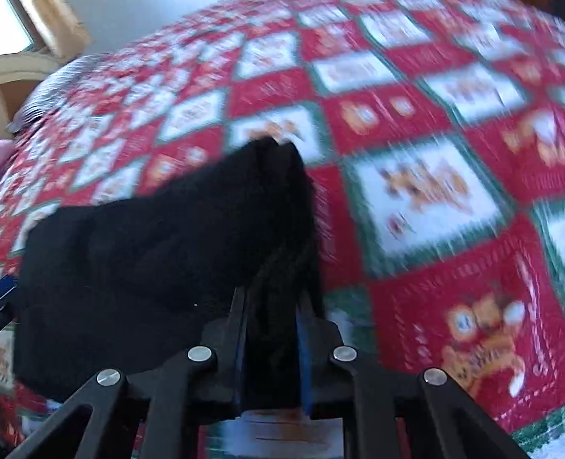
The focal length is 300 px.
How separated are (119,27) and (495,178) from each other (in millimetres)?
2609

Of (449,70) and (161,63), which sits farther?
(161,63)

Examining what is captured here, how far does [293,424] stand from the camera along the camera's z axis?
0.396 feet

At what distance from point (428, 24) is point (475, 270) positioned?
15.18 inches

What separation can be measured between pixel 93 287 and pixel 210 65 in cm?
39.9

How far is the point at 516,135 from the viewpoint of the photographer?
15.1cm

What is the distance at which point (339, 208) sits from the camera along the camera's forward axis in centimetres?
18.0

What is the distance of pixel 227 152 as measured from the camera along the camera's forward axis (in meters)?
0.250

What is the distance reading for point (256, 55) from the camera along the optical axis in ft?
1.251

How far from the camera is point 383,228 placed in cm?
16.1

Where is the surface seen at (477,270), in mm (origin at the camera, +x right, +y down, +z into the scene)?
(93, 20, 120)

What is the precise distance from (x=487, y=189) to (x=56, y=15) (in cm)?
219.5

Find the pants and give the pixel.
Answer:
[167, 242]

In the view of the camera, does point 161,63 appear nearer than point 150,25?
Yes

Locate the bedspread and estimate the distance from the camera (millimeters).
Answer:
(484, 183), 146 millimeters

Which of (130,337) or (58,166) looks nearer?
(130,337)

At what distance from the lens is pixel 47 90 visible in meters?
0.935

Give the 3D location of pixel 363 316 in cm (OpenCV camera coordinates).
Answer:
(3.9, 4.2, 13.6)

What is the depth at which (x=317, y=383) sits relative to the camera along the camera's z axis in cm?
6.9
